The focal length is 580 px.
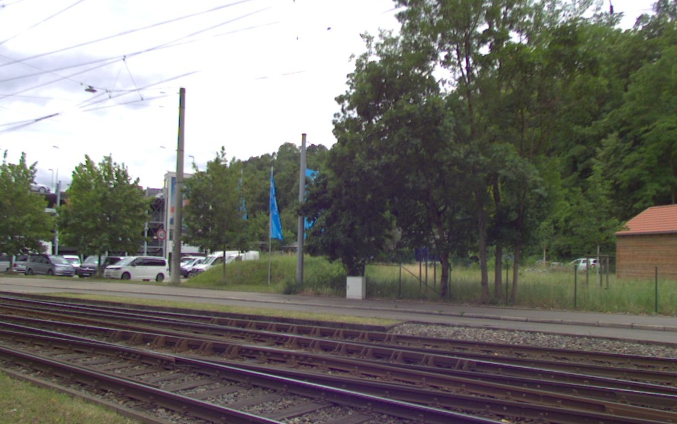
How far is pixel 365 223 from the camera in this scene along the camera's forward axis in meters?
26.3

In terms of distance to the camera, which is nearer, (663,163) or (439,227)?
(439,227)

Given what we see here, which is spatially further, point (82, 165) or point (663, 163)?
point (663, 163)

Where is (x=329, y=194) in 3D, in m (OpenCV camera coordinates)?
(-0.41, -0.72, 25.03)

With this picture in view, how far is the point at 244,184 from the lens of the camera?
3200 cm

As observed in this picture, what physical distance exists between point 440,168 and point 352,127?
4.47m

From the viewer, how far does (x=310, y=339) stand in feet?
41.2

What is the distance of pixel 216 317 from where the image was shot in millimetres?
15611

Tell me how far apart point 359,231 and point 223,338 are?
1635 centimetres

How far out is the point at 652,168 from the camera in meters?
53.1

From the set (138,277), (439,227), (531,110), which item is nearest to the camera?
(531,110)

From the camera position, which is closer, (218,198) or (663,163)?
(218,198)

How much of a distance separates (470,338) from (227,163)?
23461mm

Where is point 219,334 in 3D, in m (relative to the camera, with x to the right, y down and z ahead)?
(-2.58, 2.58, 12.47)

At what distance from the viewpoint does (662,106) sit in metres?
54.5

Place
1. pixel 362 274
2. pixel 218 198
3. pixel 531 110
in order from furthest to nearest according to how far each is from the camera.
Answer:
pixel 218 198, pixel 362 274, pixel 531 110

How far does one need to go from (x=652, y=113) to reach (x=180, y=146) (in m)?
41.3

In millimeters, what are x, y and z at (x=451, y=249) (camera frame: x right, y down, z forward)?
(4535, 1495, 23740)

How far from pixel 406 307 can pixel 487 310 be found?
3.08m

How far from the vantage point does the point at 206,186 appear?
3315cm

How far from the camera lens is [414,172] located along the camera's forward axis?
20948 millimetres

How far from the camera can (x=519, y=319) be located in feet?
62.6

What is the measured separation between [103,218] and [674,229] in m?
35.6
